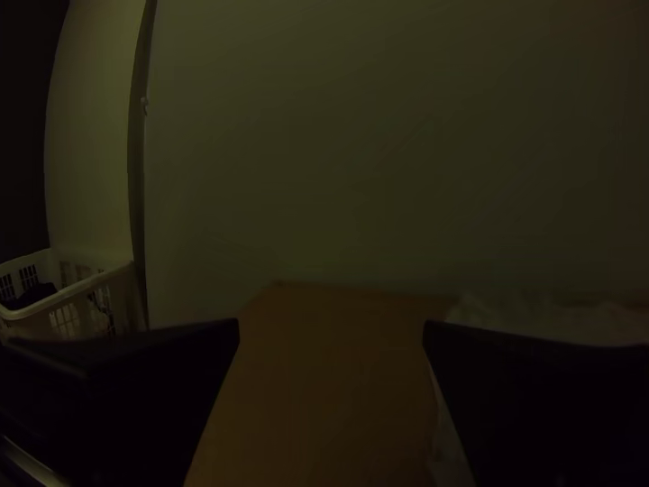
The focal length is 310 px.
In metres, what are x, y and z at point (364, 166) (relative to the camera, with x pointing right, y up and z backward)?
(0.073, 0.141, -0.555)

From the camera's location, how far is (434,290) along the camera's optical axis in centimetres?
57.7

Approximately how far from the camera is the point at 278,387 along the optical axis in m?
0.285

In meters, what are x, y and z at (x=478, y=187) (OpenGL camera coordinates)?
(0.282, 0.105, -0.518)

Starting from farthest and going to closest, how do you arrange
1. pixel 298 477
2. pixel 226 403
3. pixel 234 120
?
pixel 234 120 → pixel 226 403 → pixel 298 477

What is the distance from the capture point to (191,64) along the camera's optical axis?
58.1cm

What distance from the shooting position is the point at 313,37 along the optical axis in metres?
0.516

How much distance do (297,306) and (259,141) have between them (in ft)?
1.078

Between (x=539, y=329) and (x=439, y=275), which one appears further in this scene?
(x=439, y=275)

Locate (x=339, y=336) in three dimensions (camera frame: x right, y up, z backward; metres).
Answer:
(0.019, -0.121, -0.393)

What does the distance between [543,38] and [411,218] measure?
19.39 inches

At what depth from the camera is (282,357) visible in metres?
0.341

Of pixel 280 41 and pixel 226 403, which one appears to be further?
pixel 280 41

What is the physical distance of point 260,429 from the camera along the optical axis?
0.735 ft

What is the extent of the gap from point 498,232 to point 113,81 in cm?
101.1

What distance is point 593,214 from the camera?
46.6 centimetres

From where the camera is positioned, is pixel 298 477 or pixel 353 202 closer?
pixel 298 477

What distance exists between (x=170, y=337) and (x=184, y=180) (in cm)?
66.0

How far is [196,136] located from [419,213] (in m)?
0.493

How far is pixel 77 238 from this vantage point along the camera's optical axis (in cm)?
78.1

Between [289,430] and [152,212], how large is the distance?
2.114ft

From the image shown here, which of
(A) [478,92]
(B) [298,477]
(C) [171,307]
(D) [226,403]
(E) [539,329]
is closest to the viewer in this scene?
(B) [298,477]

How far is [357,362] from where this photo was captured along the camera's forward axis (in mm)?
330
